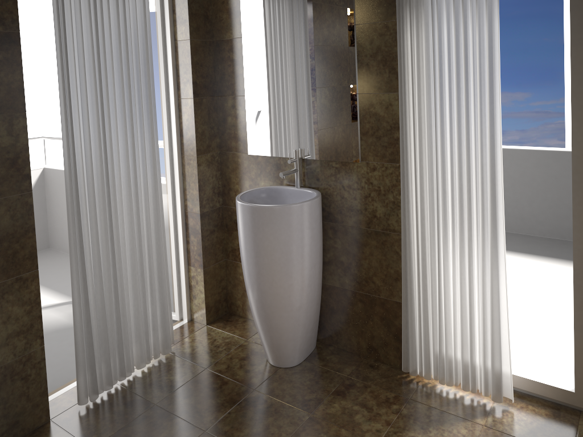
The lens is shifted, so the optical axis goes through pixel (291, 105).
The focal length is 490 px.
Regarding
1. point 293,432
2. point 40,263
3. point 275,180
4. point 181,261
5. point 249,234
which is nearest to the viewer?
point 293,432

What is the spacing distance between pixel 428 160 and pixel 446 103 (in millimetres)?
279

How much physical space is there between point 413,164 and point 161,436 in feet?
5.42

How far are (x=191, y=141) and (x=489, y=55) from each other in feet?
5.87

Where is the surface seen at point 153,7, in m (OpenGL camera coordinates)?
(-0.87, 0.61, -3.09)

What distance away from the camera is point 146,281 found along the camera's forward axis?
2.67 metres

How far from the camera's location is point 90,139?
2388mm

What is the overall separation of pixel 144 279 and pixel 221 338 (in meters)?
0.63

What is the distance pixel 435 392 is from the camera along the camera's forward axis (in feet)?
7.69

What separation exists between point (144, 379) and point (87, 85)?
154 centimetres

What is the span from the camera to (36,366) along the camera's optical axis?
7.30 feet

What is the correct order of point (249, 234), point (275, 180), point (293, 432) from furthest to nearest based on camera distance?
point (275, 180) > point (249, 234) > point (293, 432)

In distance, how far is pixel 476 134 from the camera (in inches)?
87.2

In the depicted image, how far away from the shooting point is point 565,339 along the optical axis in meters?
2.79

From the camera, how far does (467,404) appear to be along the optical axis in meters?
2.25

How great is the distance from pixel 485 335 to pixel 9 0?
2585 mm

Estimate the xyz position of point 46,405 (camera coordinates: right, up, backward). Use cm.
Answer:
(-113, -138, -226)

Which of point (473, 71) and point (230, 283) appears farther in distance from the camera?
point (230, 283)

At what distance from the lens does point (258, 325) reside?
2.58m

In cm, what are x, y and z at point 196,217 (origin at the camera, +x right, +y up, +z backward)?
(-59, -70, -306)

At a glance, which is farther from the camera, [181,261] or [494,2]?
[181,261]

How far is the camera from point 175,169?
122 inches

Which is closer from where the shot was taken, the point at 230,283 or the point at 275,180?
the point at 275,180
